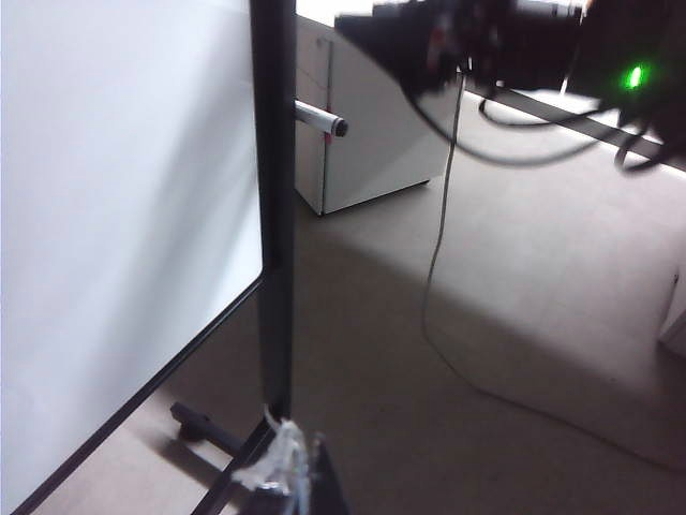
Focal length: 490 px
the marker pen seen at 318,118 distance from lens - 42.9 centimeters.
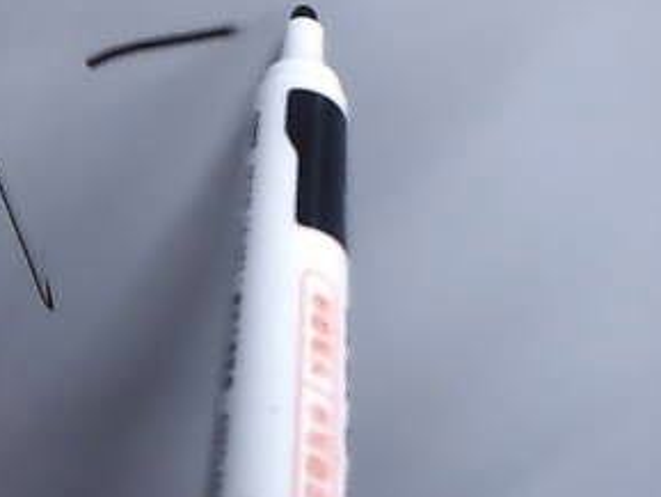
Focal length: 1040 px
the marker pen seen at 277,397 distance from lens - 11.0 centimeters.
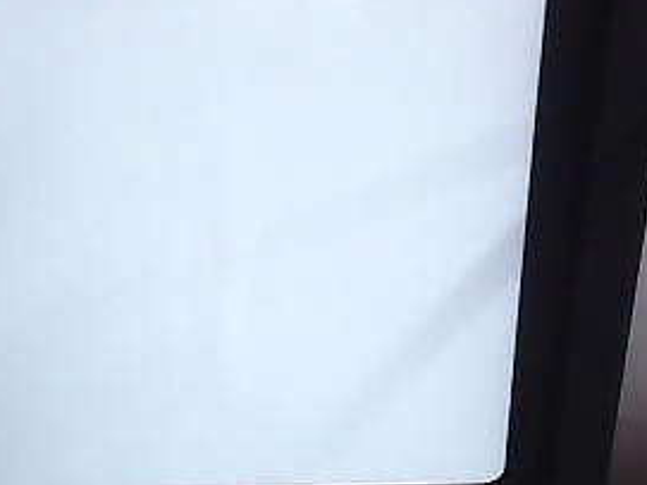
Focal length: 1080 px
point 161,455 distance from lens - 43.9 centimeters.
